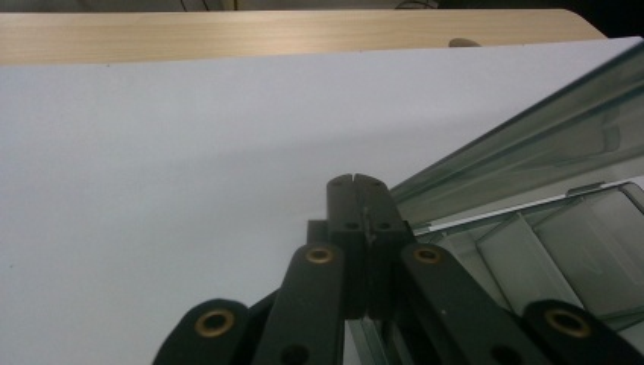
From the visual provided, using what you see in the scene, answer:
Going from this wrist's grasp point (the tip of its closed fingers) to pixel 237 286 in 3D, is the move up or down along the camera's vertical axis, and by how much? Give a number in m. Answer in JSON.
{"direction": "down", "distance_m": 0.045}

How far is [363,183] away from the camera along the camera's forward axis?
0.116 metres

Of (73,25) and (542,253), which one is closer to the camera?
(542,253)

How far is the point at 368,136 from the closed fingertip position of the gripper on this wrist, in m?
0.137

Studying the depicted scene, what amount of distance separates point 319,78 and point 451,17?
248 millimetres

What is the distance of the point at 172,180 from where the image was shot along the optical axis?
0.195m

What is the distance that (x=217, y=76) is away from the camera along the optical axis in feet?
0.816

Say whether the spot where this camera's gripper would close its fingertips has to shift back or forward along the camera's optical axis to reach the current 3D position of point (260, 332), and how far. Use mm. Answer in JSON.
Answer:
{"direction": "back", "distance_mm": 51}

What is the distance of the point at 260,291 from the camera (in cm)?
16.8

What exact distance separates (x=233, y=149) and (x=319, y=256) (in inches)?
6.12

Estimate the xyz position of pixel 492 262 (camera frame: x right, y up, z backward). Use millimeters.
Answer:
(99, -46, -190)

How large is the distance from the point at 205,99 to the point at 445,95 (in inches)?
7.82

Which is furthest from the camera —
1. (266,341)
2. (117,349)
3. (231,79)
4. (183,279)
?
(231,79)

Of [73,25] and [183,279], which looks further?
[73,25]

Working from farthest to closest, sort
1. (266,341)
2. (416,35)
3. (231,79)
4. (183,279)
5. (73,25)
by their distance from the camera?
(416,35), (73,25), (231,79), (183,279), (266,341)

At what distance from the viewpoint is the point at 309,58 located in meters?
0.281

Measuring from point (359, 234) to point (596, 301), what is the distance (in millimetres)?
180

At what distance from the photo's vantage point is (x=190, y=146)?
8.26 inches

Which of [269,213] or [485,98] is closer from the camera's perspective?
[269,213]

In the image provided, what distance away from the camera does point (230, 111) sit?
0.761ft

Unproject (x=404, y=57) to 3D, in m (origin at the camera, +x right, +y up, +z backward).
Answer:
(0.077, 0.117, -0.307)

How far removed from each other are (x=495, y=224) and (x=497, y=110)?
0.150 metres

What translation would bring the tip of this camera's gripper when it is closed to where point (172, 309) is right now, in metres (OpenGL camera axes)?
(-0.081, -0.053, -0.043)

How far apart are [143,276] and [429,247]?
0.481 ft

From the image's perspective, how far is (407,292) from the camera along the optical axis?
0.067 m

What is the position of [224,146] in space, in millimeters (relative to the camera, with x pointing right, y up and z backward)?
(-64, 23, -214)

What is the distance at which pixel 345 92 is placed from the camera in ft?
0.869
